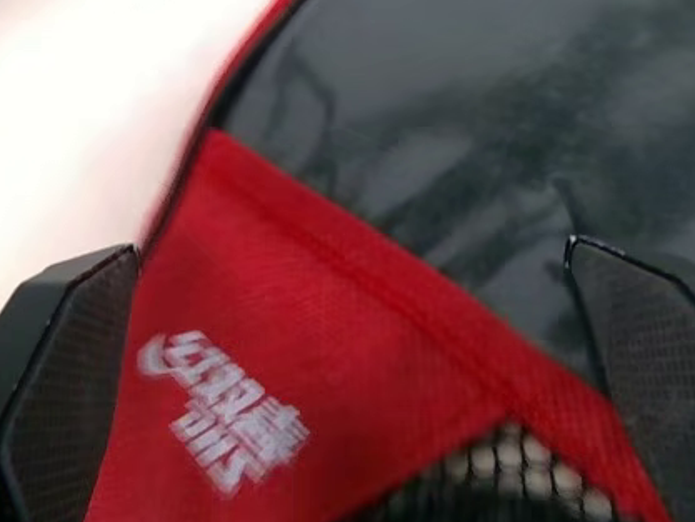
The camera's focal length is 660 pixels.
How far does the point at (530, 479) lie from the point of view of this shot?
9.7 cm
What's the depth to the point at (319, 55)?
14.5 cm
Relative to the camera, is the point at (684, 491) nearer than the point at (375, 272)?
yes
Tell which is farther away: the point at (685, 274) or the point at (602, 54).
the point at (602, 54)
